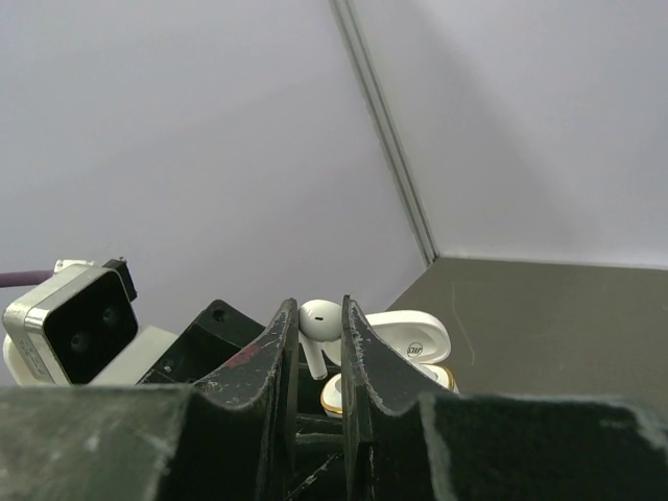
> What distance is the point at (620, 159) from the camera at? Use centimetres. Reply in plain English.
From the viewpoint of this photo, the point at (620, 159) is 59.9 centimetres away.
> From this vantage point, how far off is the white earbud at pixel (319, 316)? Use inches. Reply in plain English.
From the lens, the white earbud at pixel (319, 316) is about 5.9 inches away.
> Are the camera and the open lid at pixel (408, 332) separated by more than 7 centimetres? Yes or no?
yes
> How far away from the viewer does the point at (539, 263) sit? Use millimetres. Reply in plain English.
In this image, the depth of the point at (539, 263) is roughly 742 millimetres.
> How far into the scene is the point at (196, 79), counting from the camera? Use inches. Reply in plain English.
The range from the camera to the point at (196, 79) is 23.9 inches.
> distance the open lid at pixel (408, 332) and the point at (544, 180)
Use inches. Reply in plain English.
The straight-line distance between the open lid at pixel (408, 332) and the point at (544, 180) is 25.4 inches.
